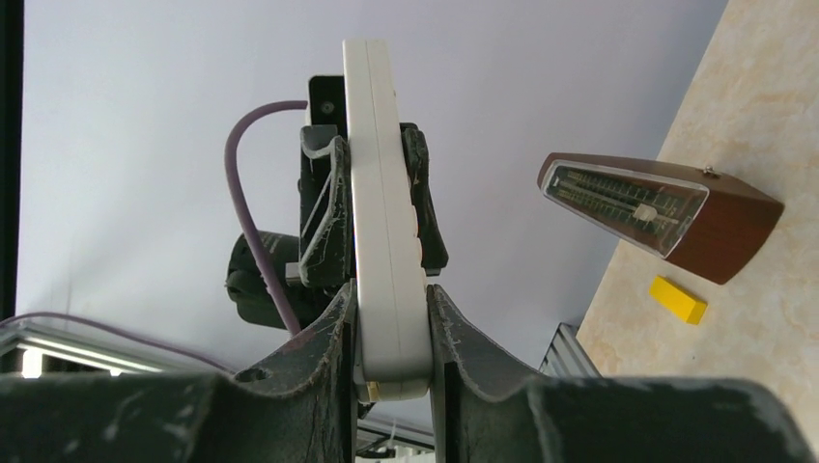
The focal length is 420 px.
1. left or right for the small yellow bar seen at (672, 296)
Right
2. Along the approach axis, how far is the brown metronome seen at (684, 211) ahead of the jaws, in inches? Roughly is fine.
7 inches
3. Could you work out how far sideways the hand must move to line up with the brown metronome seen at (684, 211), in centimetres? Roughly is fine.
26 centimetres to the right
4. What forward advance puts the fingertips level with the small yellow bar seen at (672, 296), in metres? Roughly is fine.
0.16 metres
